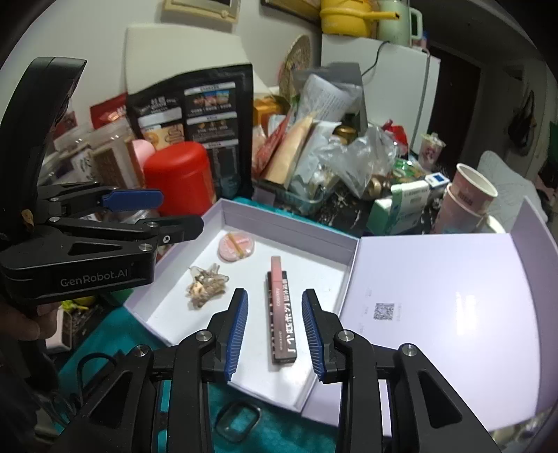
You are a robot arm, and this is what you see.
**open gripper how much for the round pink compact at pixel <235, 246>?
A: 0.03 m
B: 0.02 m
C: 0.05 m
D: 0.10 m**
C

